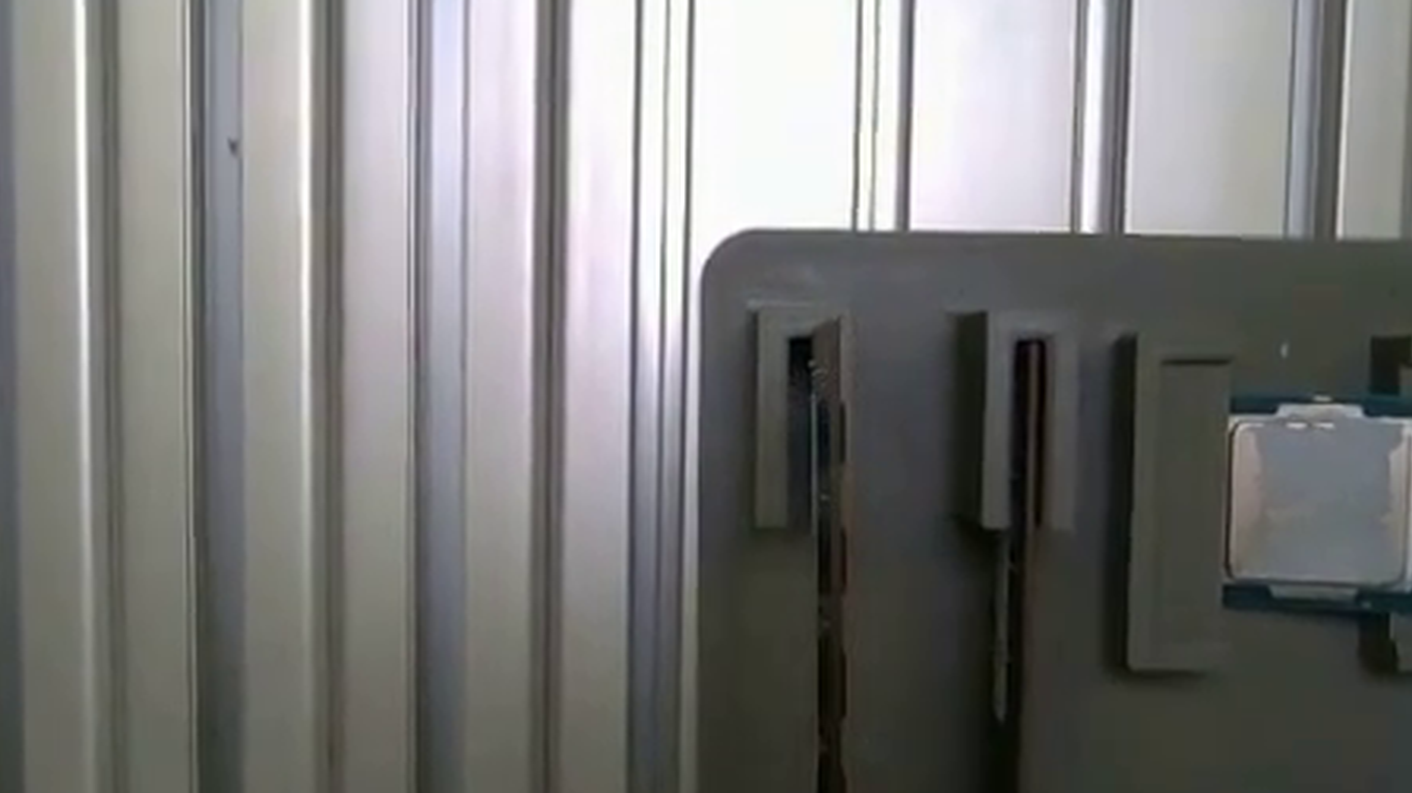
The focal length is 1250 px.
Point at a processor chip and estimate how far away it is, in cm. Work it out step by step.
Location: (1328, 475)
Opposite edges: (1327, 612), (1332, 400)
Apparent size = sqrt((1332 - 1327)^2 + (612 - 400)^2) = 212 px
True size ≈ 3.7 cm
Depth = focal length * true size / apparent size = 1250 * 3.7 / 212 = 21.8 cm
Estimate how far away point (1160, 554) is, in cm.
21.2
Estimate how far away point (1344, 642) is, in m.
0.222
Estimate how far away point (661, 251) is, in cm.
22.1
